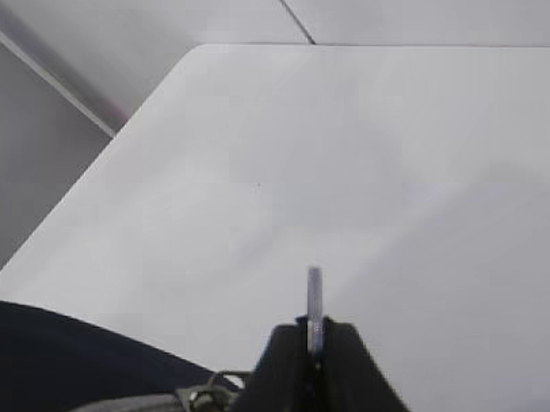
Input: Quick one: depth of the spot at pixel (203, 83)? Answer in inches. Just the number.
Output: 25.2
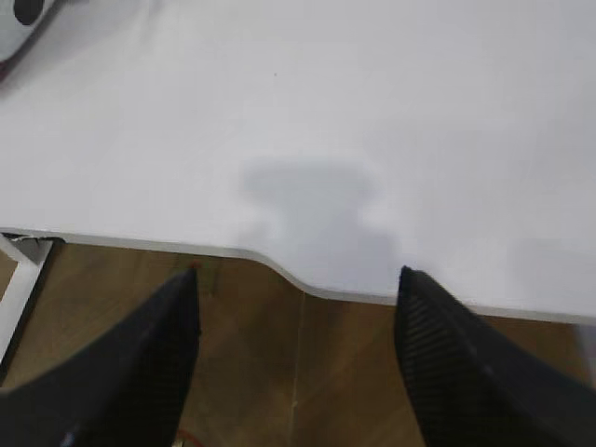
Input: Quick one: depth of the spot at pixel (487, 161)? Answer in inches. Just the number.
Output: 14.7
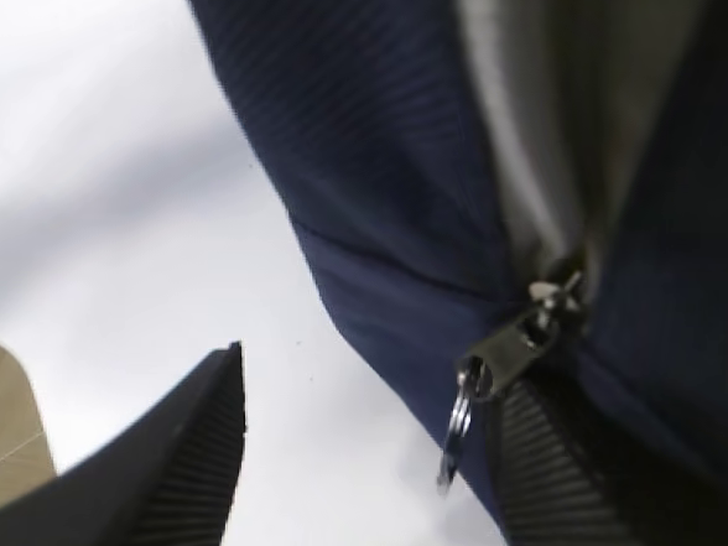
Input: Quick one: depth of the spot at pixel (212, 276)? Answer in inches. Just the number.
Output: 9.3
